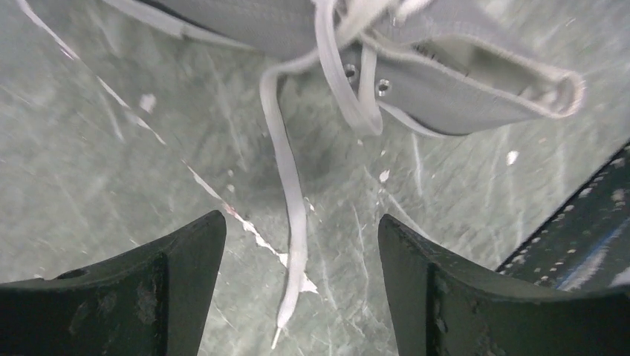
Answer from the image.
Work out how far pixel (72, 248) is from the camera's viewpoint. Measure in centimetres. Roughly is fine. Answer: 16
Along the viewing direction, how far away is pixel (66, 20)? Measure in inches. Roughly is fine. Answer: 6
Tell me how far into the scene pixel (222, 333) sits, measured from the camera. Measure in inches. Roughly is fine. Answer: 8
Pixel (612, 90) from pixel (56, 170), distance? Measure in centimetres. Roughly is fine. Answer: 38
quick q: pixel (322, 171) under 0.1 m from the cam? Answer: No.
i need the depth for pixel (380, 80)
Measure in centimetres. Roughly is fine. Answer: 14
